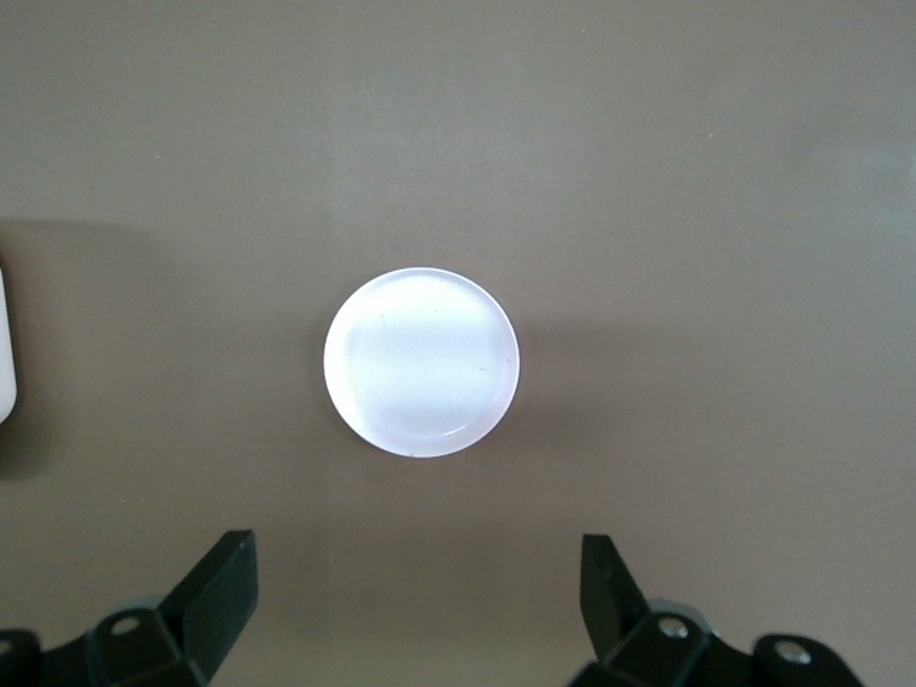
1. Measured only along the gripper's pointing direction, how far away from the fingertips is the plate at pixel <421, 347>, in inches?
15.0 in
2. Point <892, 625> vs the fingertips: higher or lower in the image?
lower
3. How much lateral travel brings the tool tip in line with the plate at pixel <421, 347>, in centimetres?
2.5 cm left
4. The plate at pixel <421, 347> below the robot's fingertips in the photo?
no
